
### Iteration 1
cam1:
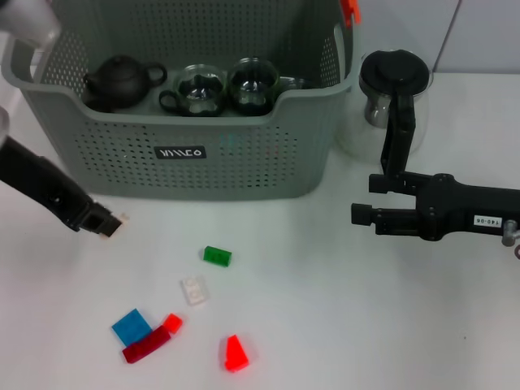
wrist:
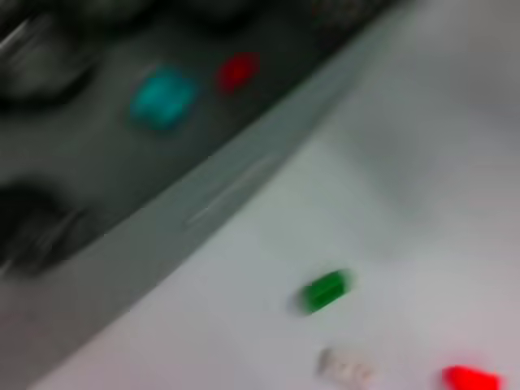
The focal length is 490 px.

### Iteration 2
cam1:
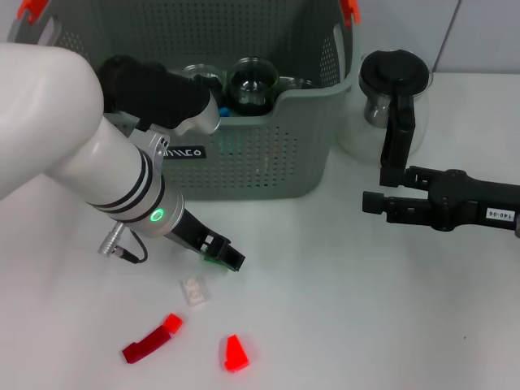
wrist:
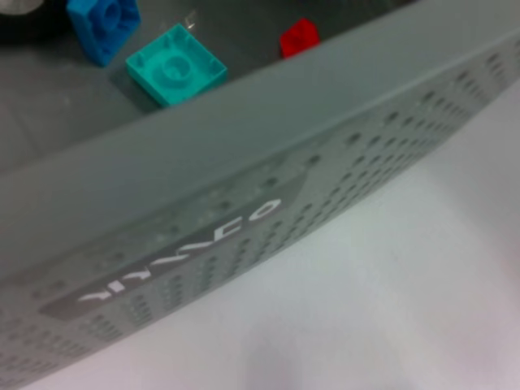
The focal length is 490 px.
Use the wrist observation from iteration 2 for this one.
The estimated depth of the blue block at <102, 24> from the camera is 8.4in.
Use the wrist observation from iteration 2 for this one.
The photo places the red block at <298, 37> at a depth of 9.1in.
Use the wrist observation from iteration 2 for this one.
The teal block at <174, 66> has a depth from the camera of 8.7in.
